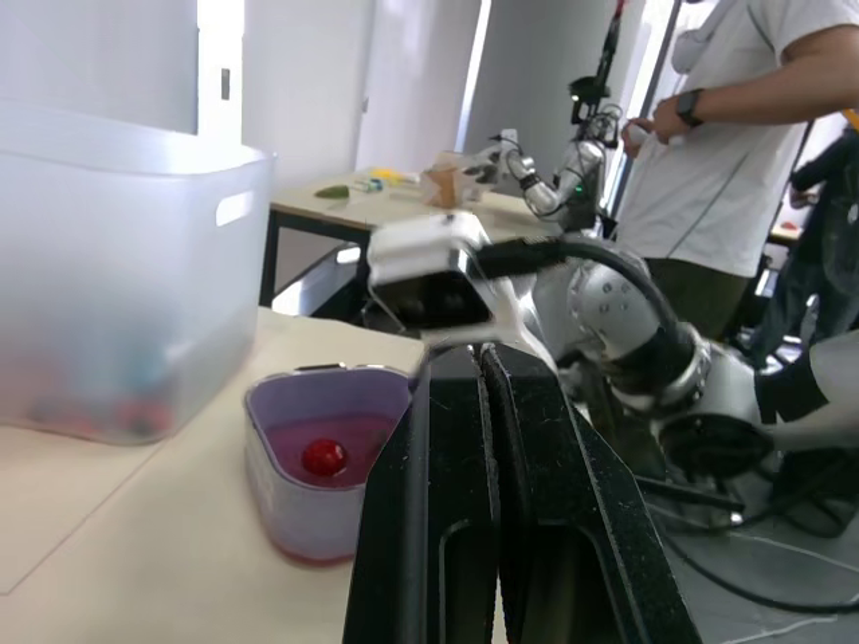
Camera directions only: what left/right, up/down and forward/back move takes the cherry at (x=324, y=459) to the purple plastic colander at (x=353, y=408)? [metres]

right: 0.012, up: 0.027, forward: 0.071

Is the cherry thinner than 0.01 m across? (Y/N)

N

